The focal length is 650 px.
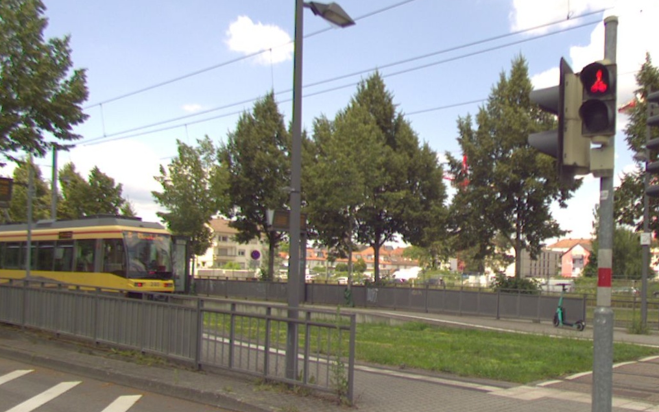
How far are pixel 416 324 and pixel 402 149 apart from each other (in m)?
20.6

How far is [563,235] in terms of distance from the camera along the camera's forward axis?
30.9 meters

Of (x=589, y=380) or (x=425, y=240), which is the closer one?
(x=589, y=380)

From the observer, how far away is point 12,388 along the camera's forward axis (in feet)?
27.6

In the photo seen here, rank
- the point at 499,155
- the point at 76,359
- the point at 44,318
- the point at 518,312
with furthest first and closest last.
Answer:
the point at 499,155 > the point at 518,312 > the point at 44,318 > the point at 76,359

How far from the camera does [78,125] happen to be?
1651 cm

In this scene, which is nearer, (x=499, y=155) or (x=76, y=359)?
(x=76, y=359)

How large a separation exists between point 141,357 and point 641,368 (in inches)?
309

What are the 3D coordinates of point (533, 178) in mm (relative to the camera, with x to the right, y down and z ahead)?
(9760, -1318, 30206)

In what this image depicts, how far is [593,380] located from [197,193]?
938 inches

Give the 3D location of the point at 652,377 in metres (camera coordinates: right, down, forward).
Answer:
(4.89, 2.52, 9.11)

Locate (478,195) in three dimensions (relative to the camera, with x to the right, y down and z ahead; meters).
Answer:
(7.50, -0.51, 32.00)

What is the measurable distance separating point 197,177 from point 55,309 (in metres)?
18.8

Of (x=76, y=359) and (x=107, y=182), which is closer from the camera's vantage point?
(x=76, y=359)

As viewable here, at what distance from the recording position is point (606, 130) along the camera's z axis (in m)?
4.81

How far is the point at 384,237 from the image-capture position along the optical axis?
39660 mm

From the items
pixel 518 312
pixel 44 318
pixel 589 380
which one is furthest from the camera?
pixel 518 312

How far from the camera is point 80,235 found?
87.3 feet

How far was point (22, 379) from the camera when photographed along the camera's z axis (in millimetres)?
9320

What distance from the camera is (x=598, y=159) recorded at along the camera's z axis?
195 inches

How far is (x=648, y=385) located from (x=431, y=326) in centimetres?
918

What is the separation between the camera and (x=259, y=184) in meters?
45.4

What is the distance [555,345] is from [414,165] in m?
23.7
